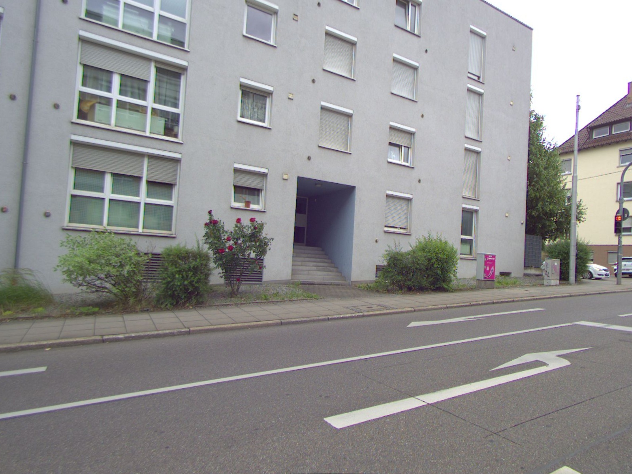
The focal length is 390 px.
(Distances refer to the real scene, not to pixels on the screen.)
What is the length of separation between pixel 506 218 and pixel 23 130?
64.0ft

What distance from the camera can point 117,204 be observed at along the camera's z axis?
11376 millimetres

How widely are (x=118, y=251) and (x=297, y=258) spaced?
7437 mm

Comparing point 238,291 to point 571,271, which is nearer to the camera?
point 238,291

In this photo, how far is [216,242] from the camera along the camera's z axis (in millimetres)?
11410

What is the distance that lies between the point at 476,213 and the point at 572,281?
4.95 m

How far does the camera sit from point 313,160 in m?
14.1

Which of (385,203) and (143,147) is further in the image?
(385,203)

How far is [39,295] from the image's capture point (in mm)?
9105

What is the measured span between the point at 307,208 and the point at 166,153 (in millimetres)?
7730

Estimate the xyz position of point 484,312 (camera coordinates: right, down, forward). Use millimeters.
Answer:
(4054, 1754, 9194)

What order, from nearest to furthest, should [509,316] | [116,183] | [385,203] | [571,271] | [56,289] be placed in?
[509,316] → [56,289] → [116,183] → [385,203] → [571,271]

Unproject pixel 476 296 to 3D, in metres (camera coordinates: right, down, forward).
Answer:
(4.92, 1.76, 11.73)

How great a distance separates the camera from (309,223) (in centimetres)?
1811

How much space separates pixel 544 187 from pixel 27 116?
22.4m

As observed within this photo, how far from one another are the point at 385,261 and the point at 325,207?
443cm

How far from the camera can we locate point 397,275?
12.9 m

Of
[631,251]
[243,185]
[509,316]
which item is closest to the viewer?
[509,316]

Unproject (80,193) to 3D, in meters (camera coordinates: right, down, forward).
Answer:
(-6.43, -1.14, 10.93)

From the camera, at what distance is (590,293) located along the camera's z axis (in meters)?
13.4

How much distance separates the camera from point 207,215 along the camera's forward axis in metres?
11.5

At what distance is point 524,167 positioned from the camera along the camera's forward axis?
21.6 meters
